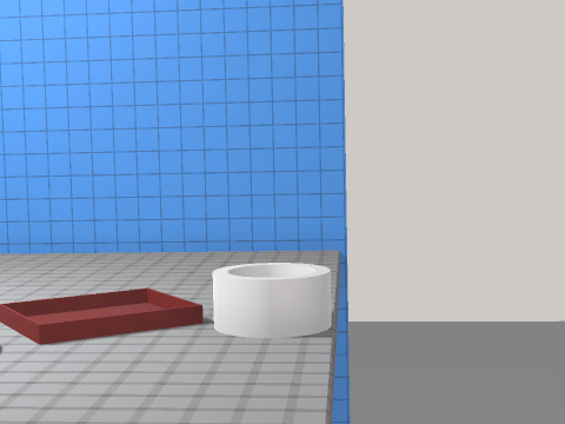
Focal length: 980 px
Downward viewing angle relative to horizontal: 5 deg
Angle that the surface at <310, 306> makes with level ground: 90 deg
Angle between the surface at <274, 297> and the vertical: 0 deg
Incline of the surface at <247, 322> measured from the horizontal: 90 deg
